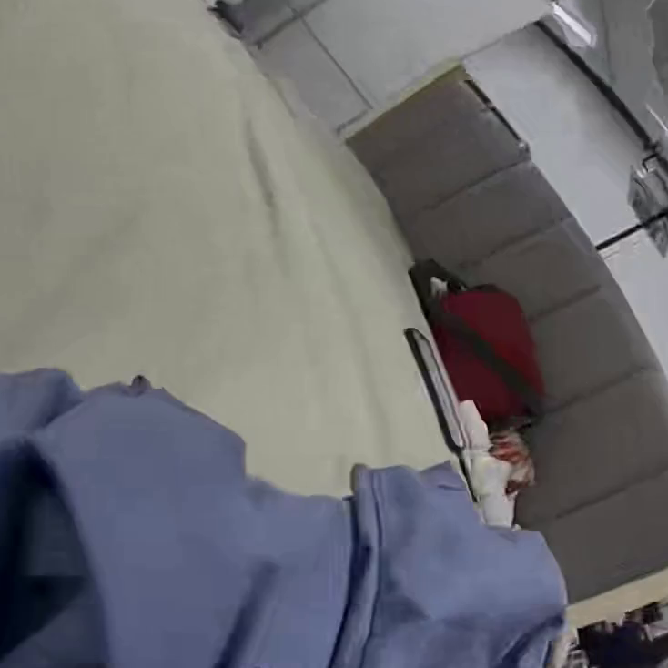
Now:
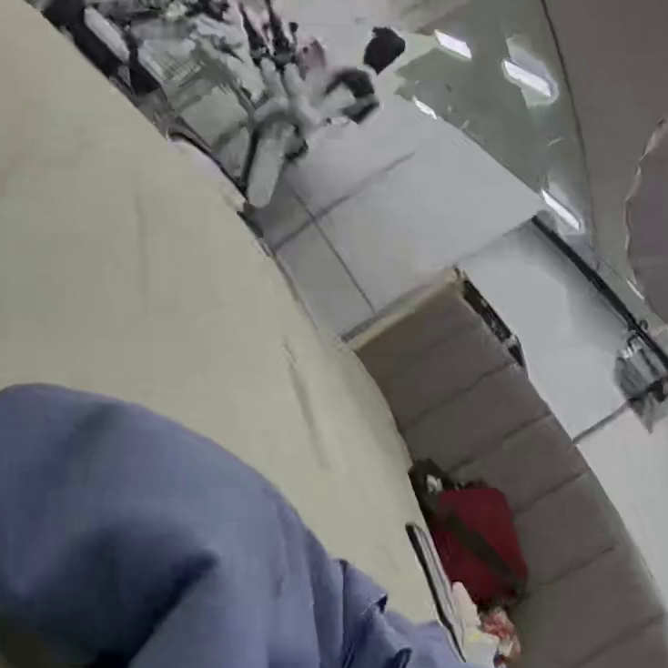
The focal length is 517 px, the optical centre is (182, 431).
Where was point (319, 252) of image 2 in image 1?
[306, 47]
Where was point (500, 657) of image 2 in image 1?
[512, 484]
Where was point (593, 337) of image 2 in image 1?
[606, 152]
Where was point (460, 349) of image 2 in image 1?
[465, 141]
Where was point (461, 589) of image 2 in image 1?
[471, 407]
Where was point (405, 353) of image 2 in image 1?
[403, 140]
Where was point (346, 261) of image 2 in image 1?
[336, 57]
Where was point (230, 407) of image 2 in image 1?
[119, 170]
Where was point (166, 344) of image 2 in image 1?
[3, 93]
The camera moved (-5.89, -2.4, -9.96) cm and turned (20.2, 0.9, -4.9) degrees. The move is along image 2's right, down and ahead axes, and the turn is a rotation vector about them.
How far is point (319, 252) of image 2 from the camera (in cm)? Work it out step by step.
Match in image 1: (306, 47)
Lens distortion: too large to triangulate
Depth ≈ 319.4 cm
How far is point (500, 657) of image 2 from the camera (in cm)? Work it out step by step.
Match in image 1: (512, 484)
Lens distortion: too large to triangulate
Depth ≈ 72.5 cm
